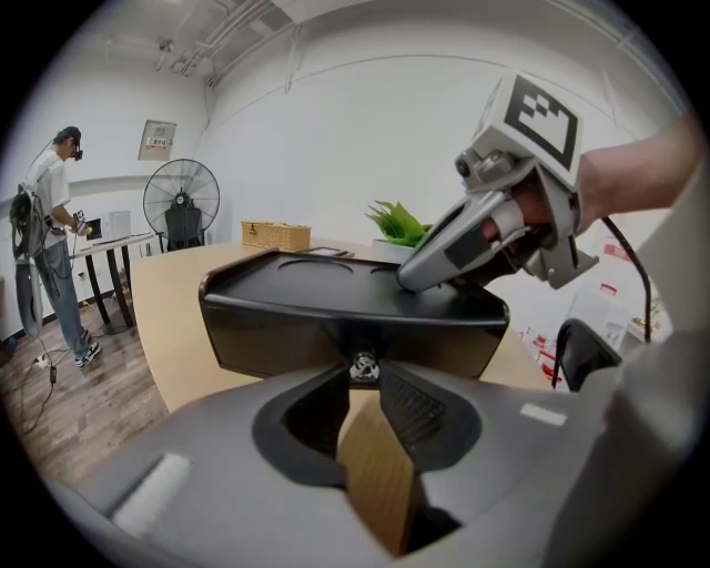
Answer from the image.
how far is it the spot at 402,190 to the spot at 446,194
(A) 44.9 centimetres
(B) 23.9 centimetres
B
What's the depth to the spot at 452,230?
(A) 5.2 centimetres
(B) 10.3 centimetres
B
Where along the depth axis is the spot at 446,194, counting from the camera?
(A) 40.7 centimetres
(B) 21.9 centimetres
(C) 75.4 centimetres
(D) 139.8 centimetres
C
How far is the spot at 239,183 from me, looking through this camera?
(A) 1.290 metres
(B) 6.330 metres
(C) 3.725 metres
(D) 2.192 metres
A
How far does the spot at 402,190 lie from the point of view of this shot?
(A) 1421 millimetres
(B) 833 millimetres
B
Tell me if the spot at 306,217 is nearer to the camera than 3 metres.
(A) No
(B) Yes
B
